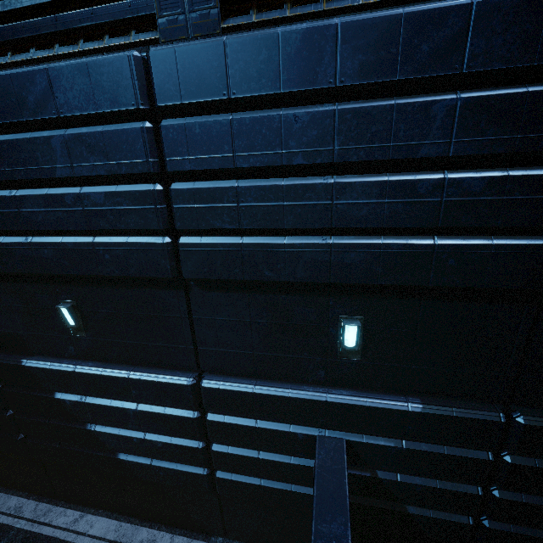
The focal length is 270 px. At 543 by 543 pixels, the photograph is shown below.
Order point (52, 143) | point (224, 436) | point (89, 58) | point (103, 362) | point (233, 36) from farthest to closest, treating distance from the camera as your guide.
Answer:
point (103, 362) > point (224, 436) > point (52, 143) > point (89, 58) > point (233, 36)

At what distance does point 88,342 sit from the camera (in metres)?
6.45

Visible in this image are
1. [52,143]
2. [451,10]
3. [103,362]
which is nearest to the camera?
[451,10]

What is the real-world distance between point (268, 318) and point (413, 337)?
2621 mm

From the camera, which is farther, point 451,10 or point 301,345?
point 301,345

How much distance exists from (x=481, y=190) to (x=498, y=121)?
829mm

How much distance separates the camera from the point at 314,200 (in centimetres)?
416

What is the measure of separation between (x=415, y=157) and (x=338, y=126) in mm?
1136

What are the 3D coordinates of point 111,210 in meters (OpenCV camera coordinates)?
(-2.90, -1.10, 4.92)

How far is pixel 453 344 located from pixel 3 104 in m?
8.76

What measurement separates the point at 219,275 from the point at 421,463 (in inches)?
215

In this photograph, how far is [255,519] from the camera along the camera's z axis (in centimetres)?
743

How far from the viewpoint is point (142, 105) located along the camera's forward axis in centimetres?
421

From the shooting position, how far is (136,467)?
7359mm

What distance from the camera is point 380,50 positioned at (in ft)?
11.2

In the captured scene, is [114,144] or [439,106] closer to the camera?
[439,106]

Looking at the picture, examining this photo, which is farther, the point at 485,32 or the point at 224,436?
the point at 224,436

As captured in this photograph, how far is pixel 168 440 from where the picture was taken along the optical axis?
22.2 feet

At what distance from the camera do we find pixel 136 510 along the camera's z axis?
8.48m

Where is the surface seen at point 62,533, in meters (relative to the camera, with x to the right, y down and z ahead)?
(-6.44, 8.06, 8.36)

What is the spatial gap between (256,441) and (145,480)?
4338 millimetres

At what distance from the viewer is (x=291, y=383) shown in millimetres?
5719

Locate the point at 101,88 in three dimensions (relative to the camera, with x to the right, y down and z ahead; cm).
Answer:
(-266, -286, 424)
